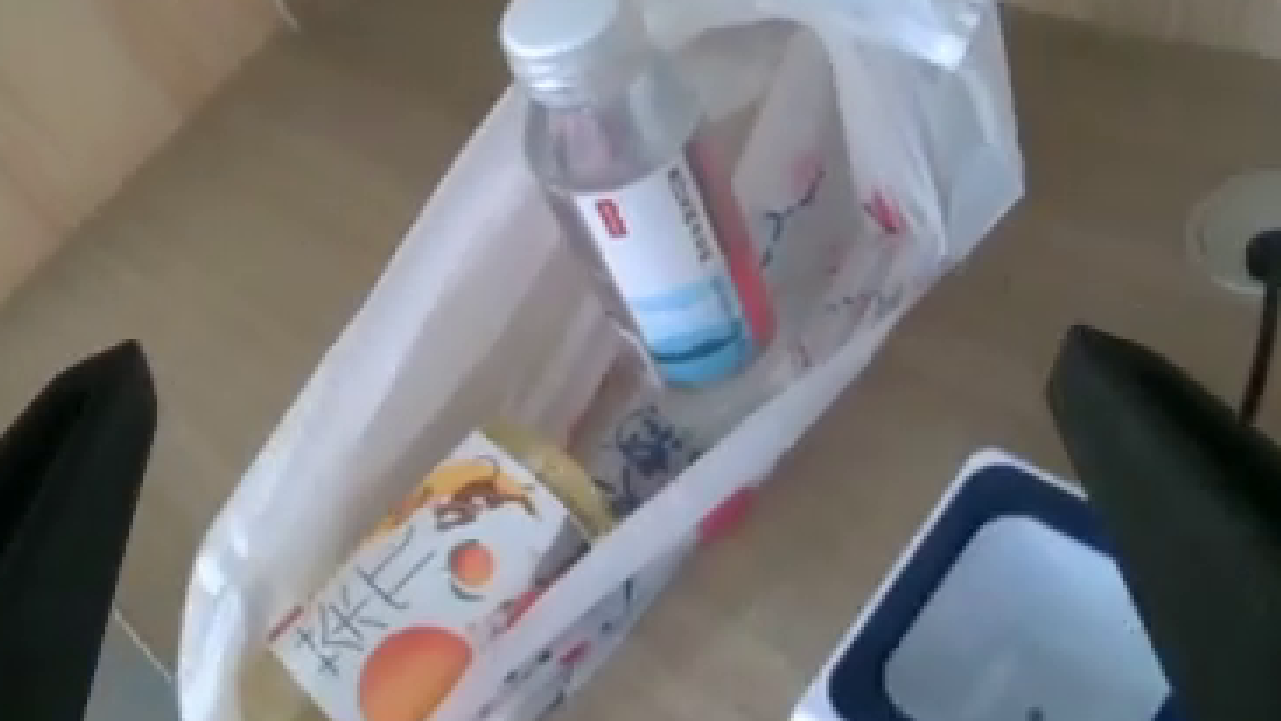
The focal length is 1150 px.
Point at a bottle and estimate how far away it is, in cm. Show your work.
Position in the image: (628, 169)
Edge pixels: (557, 218), (708, 142)
Span in pixels = sqrt((708 - 557)^2 + (218 - 142)^2) = 169 px
True span ≈ 5.3 cm
Depth = focal length * true span / span in pixels = 1150 * 5.3 / 169 = 36.1 cm
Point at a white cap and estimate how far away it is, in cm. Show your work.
Position in the image: (572, 29)
Edge pixels: (512, 66), (634, 5)
Span in pixels = sqrt((634 - 512)^2 + (66 - 5)^2) = 136 px
True span ≈ 4.0 cm
Depth = focal length * true span / span in pixels = 1150 * 4.0 / 136 = 33.8 cm
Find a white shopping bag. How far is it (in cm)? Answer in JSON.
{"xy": [831, 29], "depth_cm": 45.7}
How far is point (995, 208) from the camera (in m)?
0.471
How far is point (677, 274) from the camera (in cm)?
39.0
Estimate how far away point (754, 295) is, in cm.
42.3
